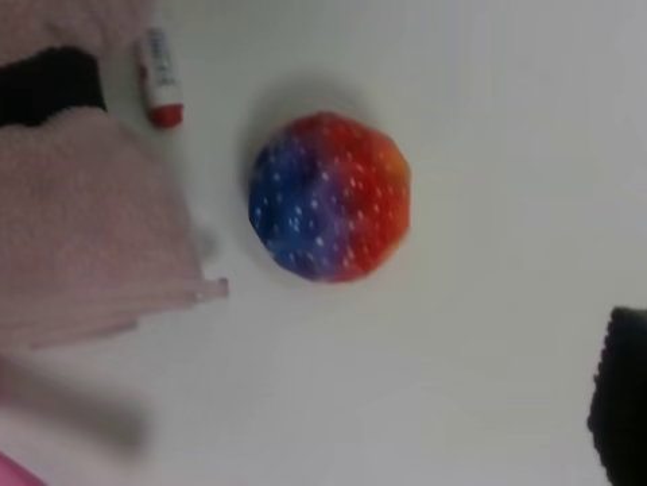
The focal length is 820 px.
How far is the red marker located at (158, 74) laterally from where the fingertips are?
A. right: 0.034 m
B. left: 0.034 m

B.

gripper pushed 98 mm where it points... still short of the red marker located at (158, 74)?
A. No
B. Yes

B.

